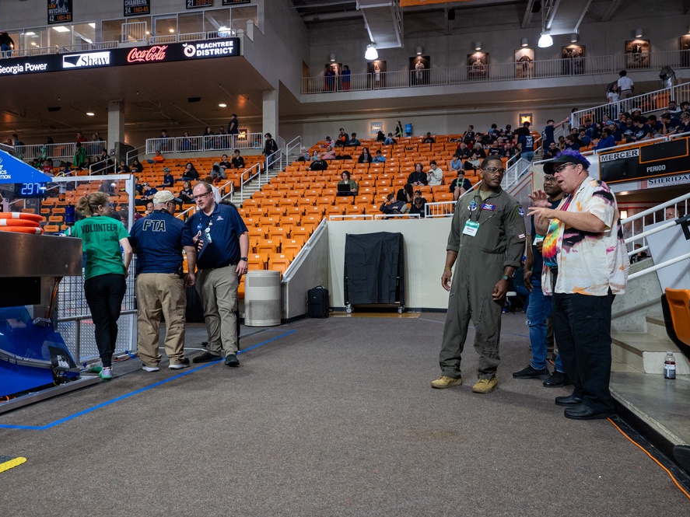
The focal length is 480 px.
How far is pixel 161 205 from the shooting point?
14.8 ft

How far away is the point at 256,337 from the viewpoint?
6397 mm

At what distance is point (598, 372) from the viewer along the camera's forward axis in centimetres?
279

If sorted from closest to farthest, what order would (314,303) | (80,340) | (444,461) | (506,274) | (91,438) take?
(444,461), (91,438), (506,274), (80,340), (314,303)

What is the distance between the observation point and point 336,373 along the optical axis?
4.09m

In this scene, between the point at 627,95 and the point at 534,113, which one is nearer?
the point at 627,95

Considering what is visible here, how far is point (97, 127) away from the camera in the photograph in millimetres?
22836

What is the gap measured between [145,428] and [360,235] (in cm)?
728

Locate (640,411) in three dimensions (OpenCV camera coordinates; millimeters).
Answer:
(1626, 843, 2607)

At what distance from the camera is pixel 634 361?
376 centimetres

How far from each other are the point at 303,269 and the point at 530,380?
5.46 meters

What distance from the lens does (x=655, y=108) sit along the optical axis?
15.5 meters

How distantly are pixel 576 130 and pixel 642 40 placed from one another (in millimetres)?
10046

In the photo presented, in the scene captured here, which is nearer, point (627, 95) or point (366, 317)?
point (366, 317)

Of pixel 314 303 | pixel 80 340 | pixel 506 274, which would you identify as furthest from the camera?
pixel 314 303

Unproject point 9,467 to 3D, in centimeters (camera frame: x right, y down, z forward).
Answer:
(-153, 96, 225)

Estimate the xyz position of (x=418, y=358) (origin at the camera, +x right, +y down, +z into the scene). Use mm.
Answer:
(729, 991, 4775)

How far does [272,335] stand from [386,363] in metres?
2.44

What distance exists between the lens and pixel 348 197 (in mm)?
11806

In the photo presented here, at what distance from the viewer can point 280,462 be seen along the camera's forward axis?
221 cm

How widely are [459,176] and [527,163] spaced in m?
1.93

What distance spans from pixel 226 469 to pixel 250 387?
60.2 inches

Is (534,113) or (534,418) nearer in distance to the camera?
(534,418)
